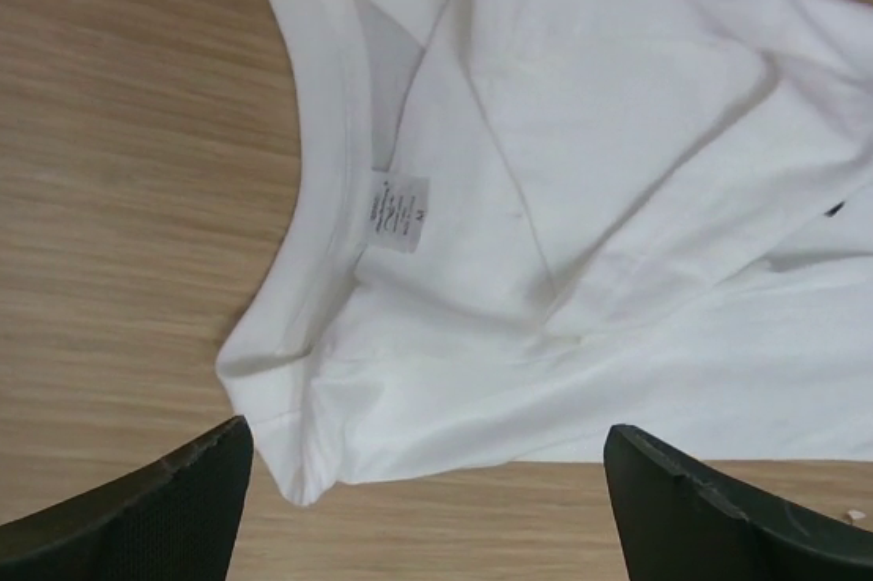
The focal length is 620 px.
* **the size label at (399, 207) depth along approach from the jaw tips:** 13.2 centimetres.
* **range to the white cloth at (637, 147) from gripper tips:** 18.9 centimetres.
